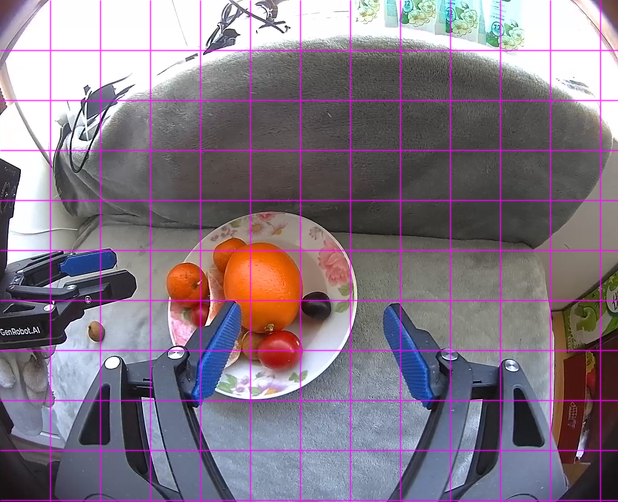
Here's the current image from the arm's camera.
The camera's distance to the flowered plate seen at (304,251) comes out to 226 millimeters.
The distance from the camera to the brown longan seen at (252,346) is 175 millimeters.
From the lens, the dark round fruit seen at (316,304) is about 180 millimeters away.
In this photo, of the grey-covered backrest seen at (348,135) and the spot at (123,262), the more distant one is the spot at (123,262).
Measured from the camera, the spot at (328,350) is 163 millimeters away.
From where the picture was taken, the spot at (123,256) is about 290 millimeters away.
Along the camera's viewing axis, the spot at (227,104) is 143 millimeters out.
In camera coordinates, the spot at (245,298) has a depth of 162 millimeters.
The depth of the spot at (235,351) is 171 millimeters.
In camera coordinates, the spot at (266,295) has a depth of 161 millimeters.
